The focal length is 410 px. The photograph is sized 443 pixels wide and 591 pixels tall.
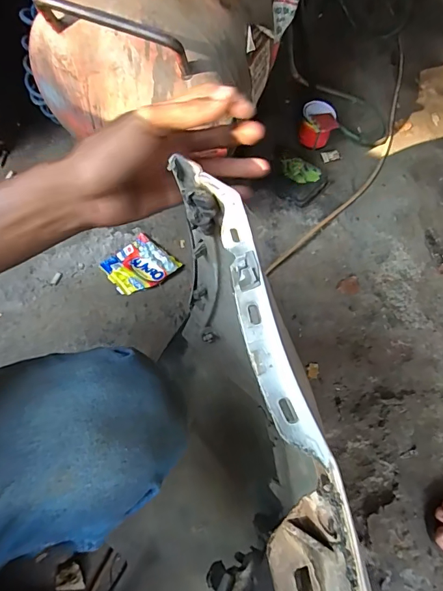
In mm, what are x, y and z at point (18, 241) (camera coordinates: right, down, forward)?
(-157, -42, 330)

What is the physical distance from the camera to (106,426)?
24.8 cm

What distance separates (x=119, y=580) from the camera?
1.901 feet

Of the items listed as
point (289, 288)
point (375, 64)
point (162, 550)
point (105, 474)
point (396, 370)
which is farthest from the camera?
point (375, 64)

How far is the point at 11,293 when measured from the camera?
762 mm

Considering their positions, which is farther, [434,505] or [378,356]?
[378,356]

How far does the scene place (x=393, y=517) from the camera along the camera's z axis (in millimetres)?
595

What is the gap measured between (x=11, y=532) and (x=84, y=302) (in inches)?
21.04

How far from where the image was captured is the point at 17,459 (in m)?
0.25

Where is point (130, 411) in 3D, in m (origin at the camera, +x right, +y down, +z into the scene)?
(-0.055, 0.071, 0.259)

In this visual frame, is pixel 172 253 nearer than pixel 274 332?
No

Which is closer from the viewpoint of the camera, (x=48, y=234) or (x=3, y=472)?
(x=3, y=472)

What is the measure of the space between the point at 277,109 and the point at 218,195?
0.86m

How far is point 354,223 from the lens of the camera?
0.84m

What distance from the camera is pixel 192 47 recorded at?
47.8cm

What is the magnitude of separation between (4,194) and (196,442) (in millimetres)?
427

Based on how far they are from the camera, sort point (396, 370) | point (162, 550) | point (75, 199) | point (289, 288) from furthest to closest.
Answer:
point (289, 288) → point (396, 370) → point (162, 550) → point (75, 199)

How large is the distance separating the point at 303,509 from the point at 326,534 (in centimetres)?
1.4

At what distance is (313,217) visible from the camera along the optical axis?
2.774ft

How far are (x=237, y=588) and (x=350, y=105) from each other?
0.99 meters

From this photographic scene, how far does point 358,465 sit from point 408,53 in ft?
3.52

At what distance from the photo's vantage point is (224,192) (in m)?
0.27

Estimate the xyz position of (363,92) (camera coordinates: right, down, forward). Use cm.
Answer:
(35.3, -50.2, 99.1)
